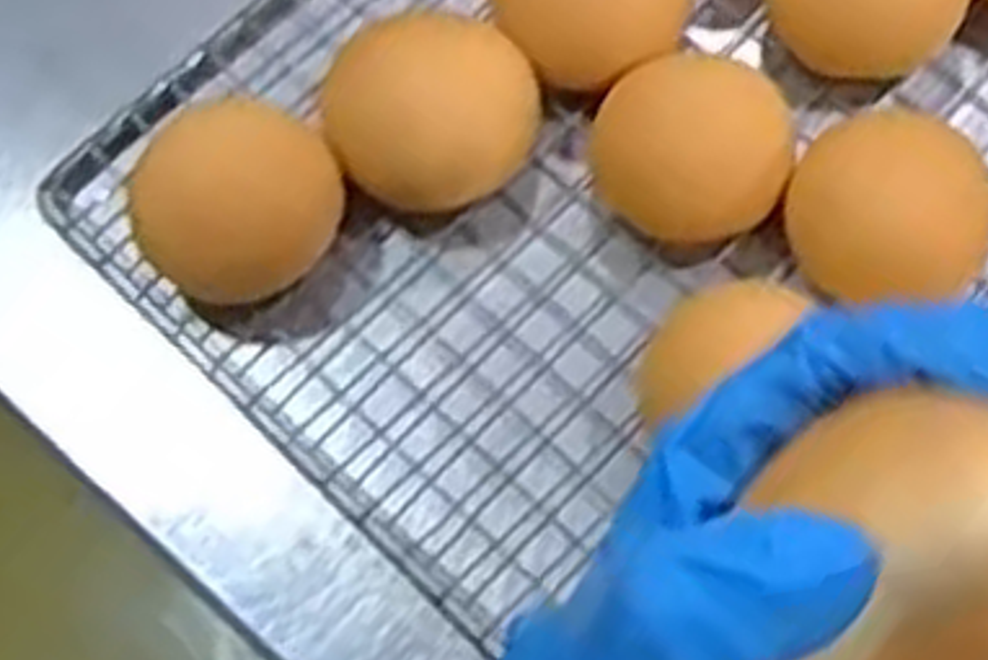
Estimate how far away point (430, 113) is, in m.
0.601
